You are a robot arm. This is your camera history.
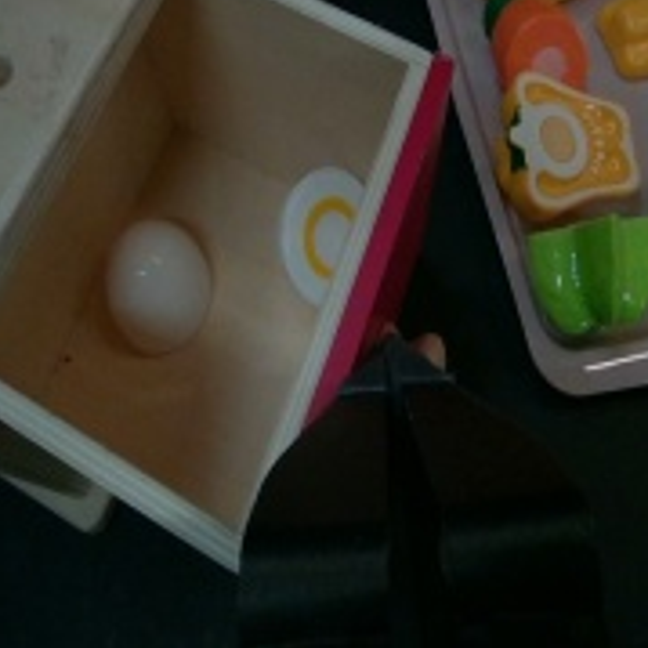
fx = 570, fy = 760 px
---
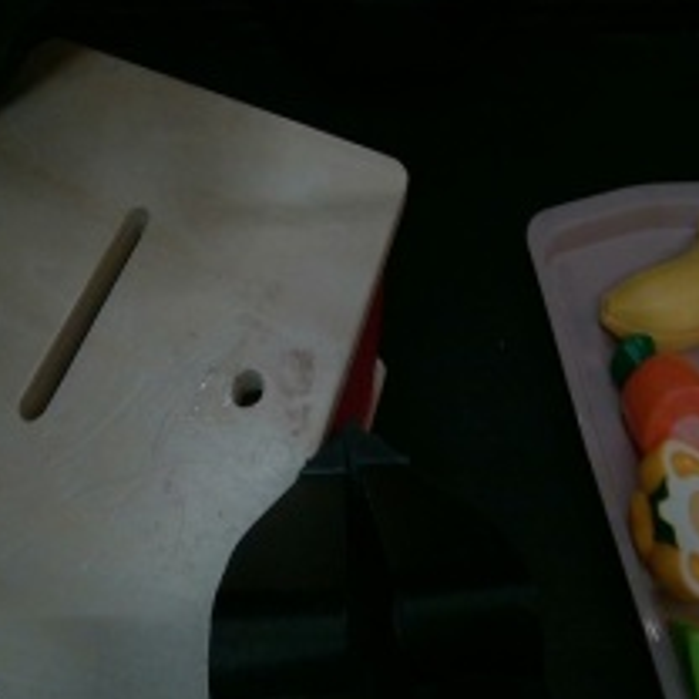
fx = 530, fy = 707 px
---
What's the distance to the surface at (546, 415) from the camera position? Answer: The camera is 283 mm from the surface at (546, 415).
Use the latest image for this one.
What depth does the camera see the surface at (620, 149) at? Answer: It's 361 mm away.
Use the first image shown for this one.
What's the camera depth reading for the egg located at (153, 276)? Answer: The camera is 218 mm from the egg located at (153, 276).
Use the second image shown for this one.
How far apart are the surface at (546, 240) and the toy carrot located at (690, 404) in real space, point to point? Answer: About 106 mm.
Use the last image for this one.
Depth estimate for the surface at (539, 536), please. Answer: The camera is 257 mm from the surface at (539, 536).
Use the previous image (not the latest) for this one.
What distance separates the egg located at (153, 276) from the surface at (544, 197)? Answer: Straight line: 160 mm.
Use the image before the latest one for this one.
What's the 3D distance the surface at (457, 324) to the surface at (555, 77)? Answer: Around 98 mm.
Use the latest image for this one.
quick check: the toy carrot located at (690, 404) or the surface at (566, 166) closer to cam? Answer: It's the toy carrot located at (690, 404).
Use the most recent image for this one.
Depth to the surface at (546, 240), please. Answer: It's roughly 316 mm from the lens.
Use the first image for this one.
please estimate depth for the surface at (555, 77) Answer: I'd say 250 mm.
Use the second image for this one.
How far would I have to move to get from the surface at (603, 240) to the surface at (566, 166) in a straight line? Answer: The distance is about 48 mm.
